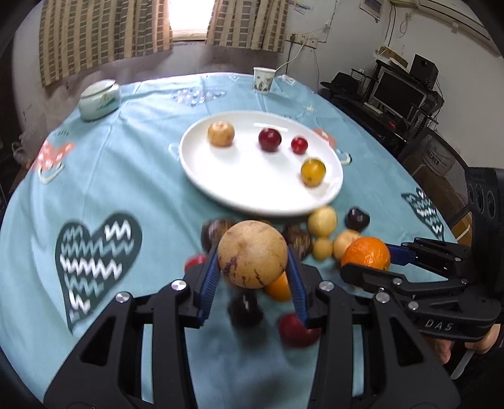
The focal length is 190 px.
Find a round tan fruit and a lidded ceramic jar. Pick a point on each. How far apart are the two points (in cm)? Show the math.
Round tan fruit: at (252, 252), depth ≈ 9.8 cm
Lidded ceramic jar: at (100, 100), depth ≈ 33.0 cm
Offset across the image ≈ 47.9 cm
Depth offset = 33.0 − 9.8 = 23.2 cm
Distance = √(offset across the image² + depth offset²) = √(47.9² + 23.2²) = 53.2 cm
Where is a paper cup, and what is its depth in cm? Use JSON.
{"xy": [263, 79], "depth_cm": 52.1}
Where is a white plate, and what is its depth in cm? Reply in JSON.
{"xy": [252, 186], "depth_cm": 26.8}
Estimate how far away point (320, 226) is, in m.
0.214
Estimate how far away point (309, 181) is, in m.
0.271
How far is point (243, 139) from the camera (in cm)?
34.2
